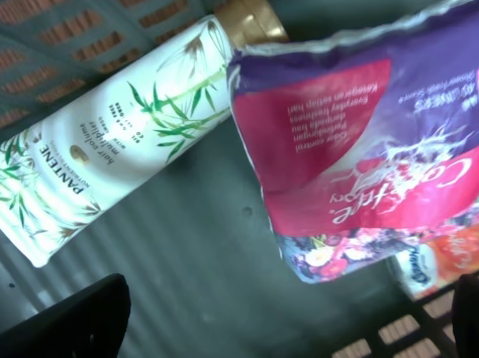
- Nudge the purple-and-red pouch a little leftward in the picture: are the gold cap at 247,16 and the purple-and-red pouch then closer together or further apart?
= closer together
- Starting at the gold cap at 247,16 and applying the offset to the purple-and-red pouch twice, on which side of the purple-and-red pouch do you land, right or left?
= right
